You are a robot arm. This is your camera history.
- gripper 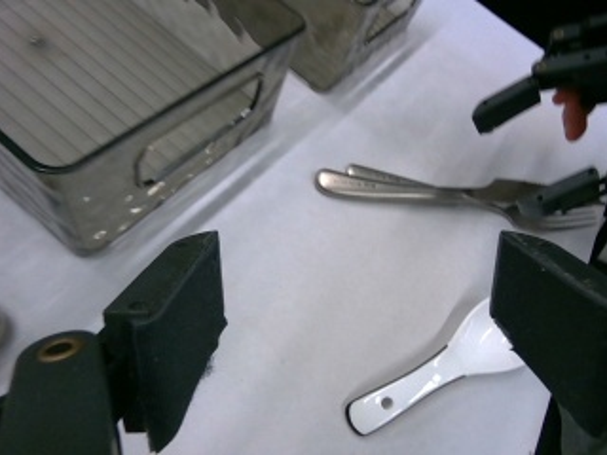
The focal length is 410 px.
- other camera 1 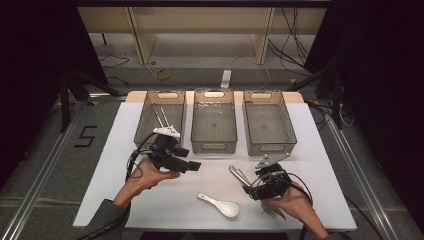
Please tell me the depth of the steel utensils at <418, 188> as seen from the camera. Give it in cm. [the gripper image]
28.4
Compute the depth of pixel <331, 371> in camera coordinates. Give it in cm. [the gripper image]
21.5
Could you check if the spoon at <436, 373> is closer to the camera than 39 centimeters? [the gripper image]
Yes
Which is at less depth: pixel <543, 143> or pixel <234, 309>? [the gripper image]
pixel <234, 309>
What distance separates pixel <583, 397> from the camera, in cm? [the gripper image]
7.0
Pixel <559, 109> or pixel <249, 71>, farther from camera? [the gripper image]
pixel <559, 109>
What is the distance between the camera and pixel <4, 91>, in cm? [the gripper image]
23.6
